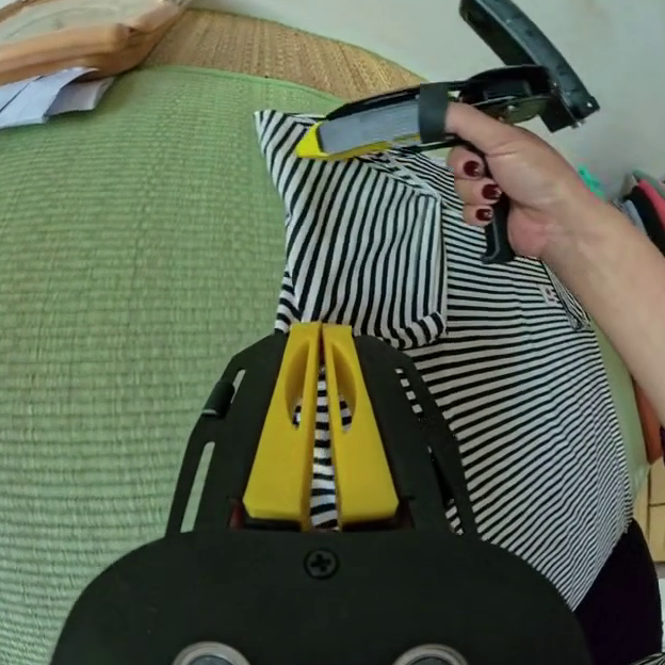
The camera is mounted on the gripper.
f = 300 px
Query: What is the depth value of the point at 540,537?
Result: 0.215 meters
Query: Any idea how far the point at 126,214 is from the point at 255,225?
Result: 0.092 meters
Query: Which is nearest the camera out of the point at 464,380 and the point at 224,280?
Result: the point at 224,280
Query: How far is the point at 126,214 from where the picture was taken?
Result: 0.164 meters
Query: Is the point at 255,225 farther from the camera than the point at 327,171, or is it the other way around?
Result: the point at 327,171
